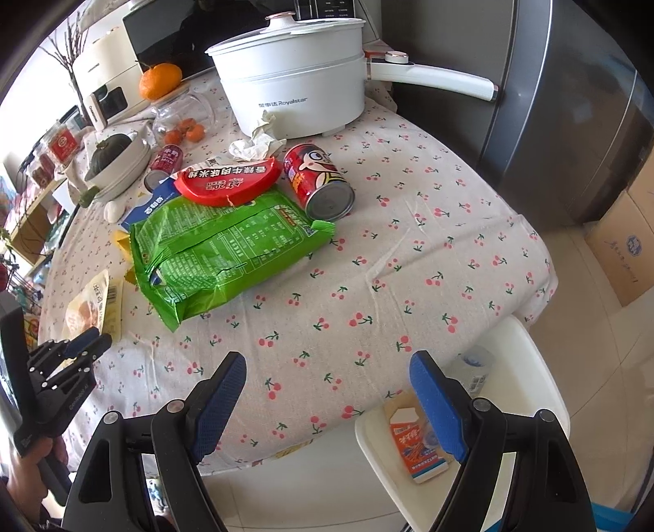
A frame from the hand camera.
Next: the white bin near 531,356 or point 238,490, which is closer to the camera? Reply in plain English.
Depth-wise, of the white bin near 531,356 and point 238,490, the nearer is the white bin near 531,356.
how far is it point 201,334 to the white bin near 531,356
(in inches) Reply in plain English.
Straight-line distance, point 201,334 to the white bin near 531,356: 14.1 inches.
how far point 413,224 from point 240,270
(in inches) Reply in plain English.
In the real scene, point 413,224 and point 240,270 are separated by 6.7 inches, point to point.
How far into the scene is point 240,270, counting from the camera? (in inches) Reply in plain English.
Point 240,270 appears at a camera distance of 7.5 inches.
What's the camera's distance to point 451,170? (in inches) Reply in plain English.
Along the camera's viewing axis, point 451,170 is 10.7 inches out.
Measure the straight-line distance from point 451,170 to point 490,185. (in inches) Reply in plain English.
The direct distance between point 451,170 and point 490,185 works out to 7.4 inches.
